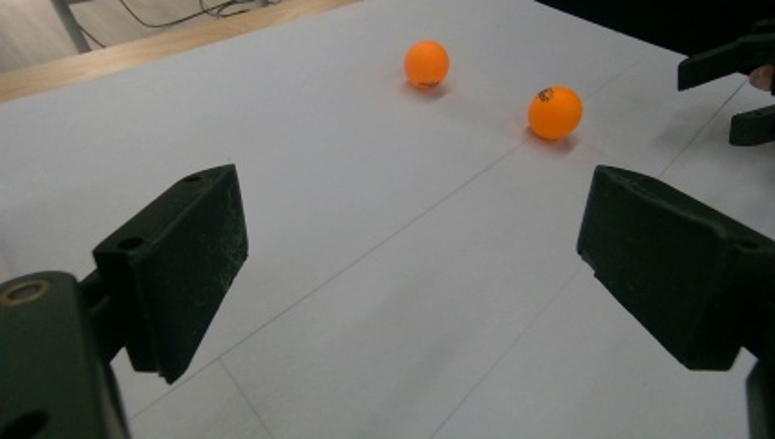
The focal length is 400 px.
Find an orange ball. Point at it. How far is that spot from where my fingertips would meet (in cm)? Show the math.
Where the fingertips would meet: pixel (404, 202), depth ≈ 10.8 cm
Orange ball: pixel (556, 112), depth ≈ 29.8 cm
Ahead = object depth - fingertip depth = 29.8 - 10.8 = 19.0 cm
Right of the fingertips ≈ 12.3 cm
Down from the fingertips ≈ -7.6 cm
Distance = sqrt(ahead^2 + right^2 + down^2) = sqrt(19.0^2 + 12.3^2 + (-7.6)^2) = 23.9 cm
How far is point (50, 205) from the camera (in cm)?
24.4
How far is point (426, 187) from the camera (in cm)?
27.7
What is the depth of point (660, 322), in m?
0.075
